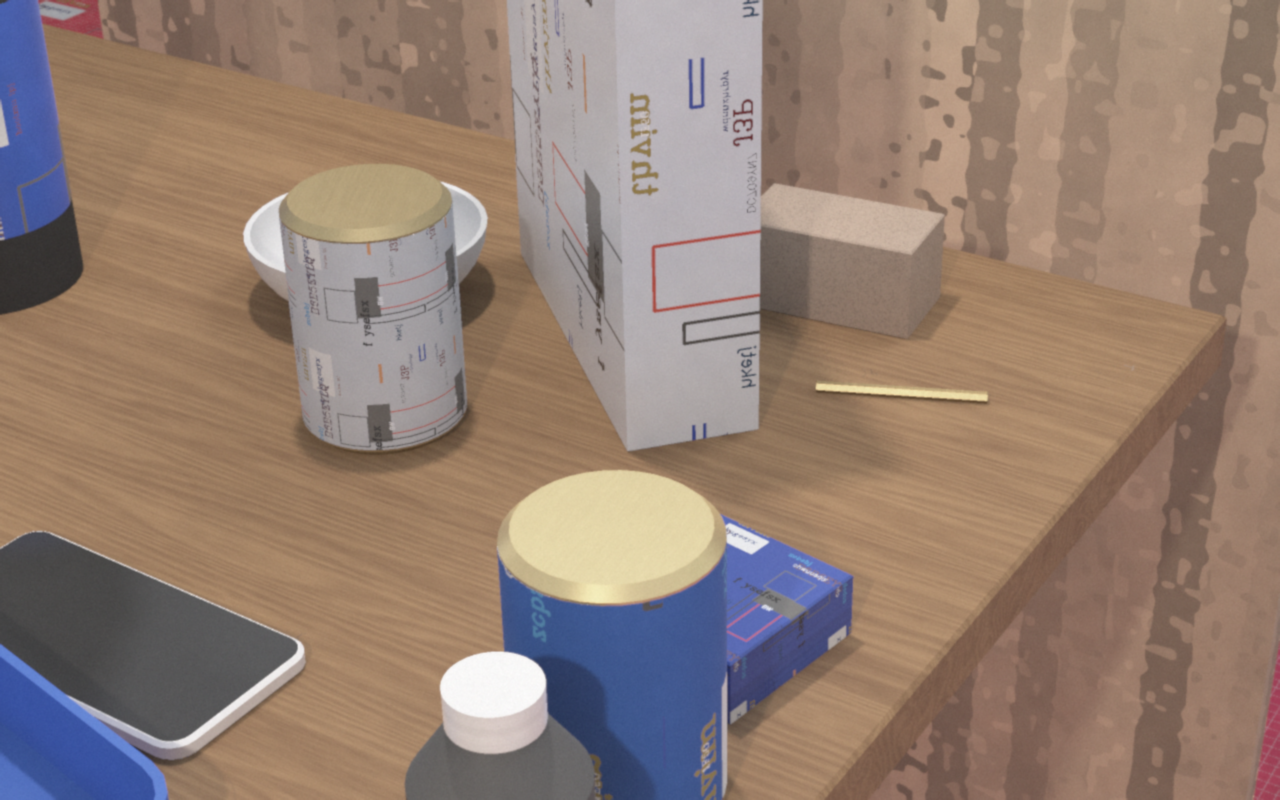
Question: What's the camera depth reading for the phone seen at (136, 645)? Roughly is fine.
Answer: 79 cm

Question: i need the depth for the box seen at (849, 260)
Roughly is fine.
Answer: 99 cm

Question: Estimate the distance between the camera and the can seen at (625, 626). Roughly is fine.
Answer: 65 cm

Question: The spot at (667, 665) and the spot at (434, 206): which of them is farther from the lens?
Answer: The spot at (434, 206)

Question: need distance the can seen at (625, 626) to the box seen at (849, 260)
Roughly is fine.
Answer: 39 cm

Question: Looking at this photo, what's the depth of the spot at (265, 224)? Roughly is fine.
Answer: 105 cm

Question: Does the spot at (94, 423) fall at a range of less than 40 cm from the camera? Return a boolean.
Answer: False

